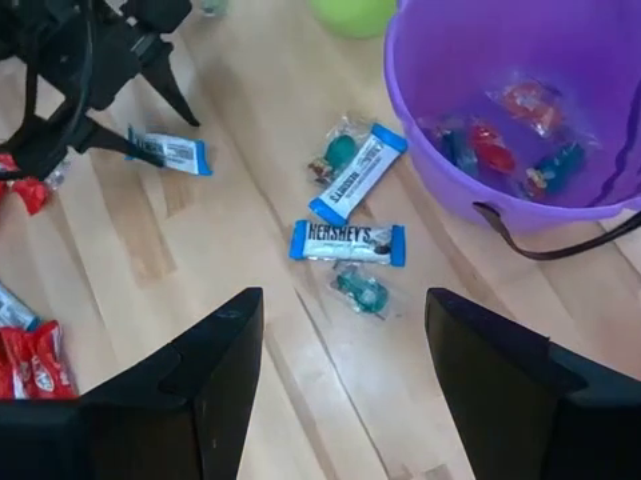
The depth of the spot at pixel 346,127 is 379 millimetres.
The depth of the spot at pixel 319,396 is 346 millimetres.
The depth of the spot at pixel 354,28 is 379 millimetres.
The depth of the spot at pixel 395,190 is 362 millimetres.
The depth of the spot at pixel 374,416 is 335 millimetres.
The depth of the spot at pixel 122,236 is 409 millimetres.
